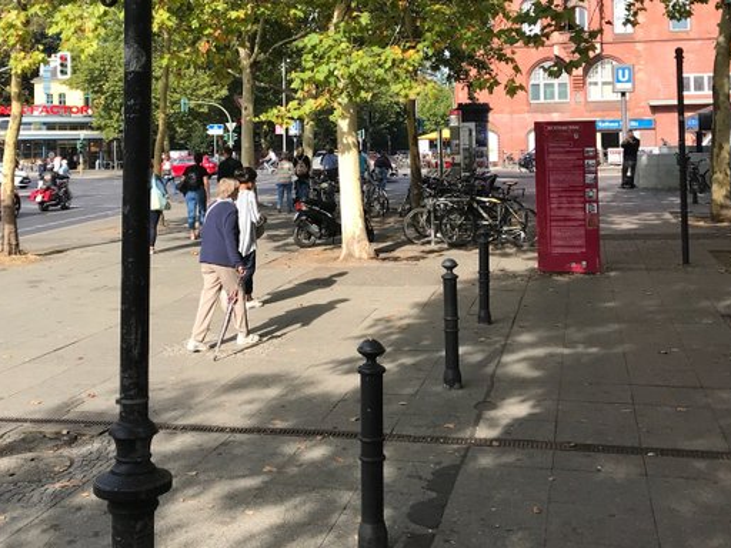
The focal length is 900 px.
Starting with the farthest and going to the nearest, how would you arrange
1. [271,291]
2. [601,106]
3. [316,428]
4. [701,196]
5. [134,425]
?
[601,106] > [701,196] > [271,291] > [316,428] > [134,425]

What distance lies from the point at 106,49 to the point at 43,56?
4945 centimetres

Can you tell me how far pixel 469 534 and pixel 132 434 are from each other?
1919 mm

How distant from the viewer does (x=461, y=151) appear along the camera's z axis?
2753 cm

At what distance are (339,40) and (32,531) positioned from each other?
352 inches

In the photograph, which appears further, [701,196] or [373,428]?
[701,196]

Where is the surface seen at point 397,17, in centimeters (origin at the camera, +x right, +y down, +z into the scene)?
(53, -421, 1476)

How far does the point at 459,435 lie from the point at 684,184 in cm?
838

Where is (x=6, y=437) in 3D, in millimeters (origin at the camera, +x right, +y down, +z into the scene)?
(-2387, 1087, 5889)

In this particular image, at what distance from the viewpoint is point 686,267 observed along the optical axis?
495 inches

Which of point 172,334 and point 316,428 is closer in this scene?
point 316,428

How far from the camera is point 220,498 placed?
15.3 feet

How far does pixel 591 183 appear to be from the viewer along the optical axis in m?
12.2

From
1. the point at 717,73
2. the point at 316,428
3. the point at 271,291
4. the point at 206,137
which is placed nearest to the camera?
the point at 316,428

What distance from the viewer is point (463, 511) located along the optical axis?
14.5ft

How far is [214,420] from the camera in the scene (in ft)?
20.2

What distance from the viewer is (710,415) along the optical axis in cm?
599

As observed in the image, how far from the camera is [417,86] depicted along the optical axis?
12.3 m

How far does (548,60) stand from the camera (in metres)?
59.5

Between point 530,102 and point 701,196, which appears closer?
point 701,196

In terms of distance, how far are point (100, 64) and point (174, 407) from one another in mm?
63042

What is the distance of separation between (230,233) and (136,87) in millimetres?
5385

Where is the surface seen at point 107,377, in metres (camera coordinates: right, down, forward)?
(-2.16, 0.87, 7.44)
